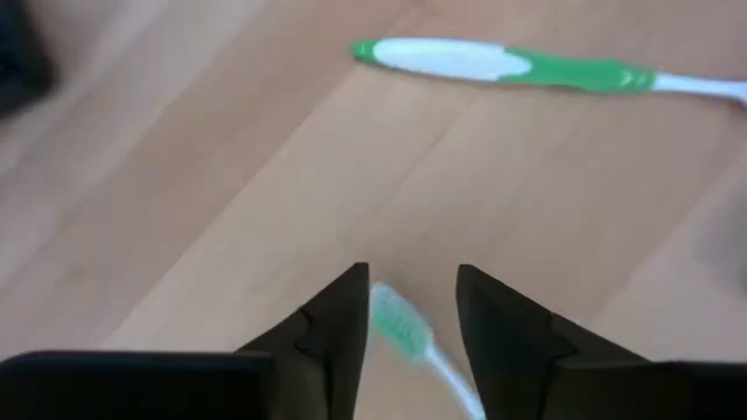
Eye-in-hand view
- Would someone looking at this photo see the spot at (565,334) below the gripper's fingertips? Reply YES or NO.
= YES
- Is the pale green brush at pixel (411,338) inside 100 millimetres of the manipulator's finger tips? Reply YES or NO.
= YES
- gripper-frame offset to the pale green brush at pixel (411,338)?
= 3 millimetres right, 43 millimetres down, 28 millimetres forward
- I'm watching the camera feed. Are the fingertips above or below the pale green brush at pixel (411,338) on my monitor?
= above
